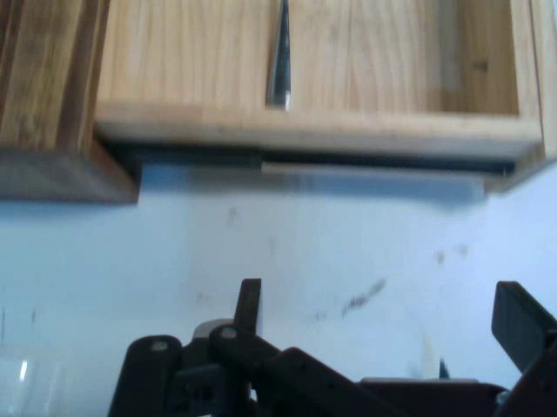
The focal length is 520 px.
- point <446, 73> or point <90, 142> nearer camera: point <90, 142>
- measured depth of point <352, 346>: 0.411 meters
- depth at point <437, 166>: 0.398 meters
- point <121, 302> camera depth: 0.413 meters
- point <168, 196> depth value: 0.437 meters
